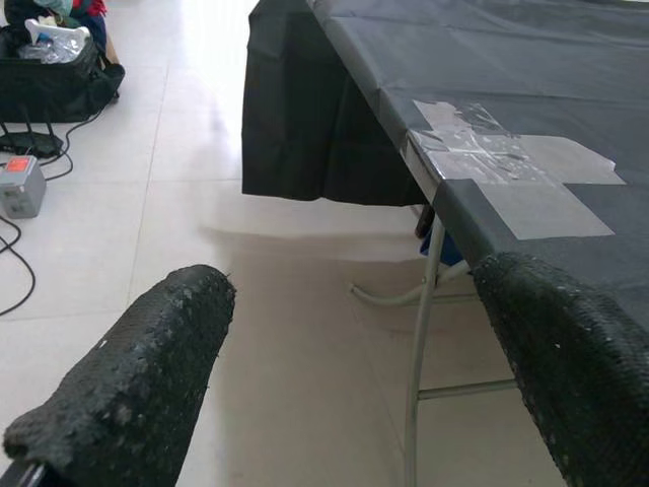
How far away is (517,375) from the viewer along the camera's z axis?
3.30 inches

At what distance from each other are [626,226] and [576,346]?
0.610 feet

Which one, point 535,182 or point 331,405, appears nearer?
point 535,182

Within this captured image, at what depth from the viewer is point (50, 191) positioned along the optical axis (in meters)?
1.21

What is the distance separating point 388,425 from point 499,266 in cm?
83.1

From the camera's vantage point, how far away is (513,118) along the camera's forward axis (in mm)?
302

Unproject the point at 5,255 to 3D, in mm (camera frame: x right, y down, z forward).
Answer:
(-798, 24, 1007)

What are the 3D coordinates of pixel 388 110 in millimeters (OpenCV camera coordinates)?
(43, -98, 297)

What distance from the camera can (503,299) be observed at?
89 mm

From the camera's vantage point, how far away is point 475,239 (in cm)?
19.9

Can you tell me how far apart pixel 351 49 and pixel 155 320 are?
1.228 ft

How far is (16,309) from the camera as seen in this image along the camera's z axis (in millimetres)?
892

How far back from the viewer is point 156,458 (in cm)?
6.3

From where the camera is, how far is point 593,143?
0.937 ft

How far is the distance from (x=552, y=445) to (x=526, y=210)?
16.3 centimetres

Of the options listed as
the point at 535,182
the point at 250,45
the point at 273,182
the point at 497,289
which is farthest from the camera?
the point at 273,182

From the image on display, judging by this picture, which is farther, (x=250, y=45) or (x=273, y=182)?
(x=273, y=182)

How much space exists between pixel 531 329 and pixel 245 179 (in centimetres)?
94.1

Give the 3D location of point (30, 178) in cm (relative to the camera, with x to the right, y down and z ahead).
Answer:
(-81.4, -18.4, 111.3)

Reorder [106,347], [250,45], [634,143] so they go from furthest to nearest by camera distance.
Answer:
1. [250,45]
2. [634,143]
3. [106,347]

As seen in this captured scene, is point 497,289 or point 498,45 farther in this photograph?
point 498,45

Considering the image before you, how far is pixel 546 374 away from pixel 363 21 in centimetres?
44.7

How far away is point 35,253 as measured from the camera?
1.03 m
